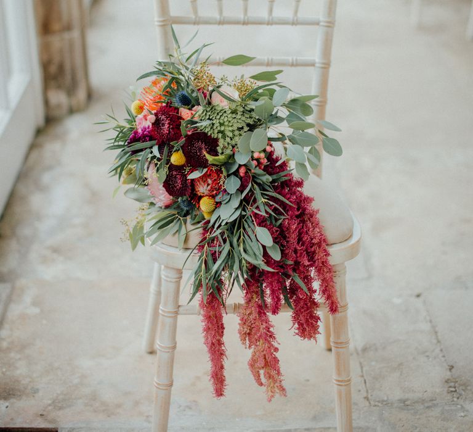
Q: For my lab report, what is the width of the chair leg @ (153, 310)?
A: 3 centimeters
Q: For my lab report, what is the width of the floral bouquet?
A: 40 centimeters
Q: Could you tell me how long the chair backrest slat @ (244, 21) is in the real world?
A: 30 centimeters
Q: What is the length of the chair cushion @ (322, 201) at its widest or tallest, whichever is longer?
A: 36 centimeters
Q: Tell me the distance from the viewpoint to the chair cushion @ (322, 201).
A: 186 centimeters
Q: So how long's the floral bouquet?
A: 67 centimeters
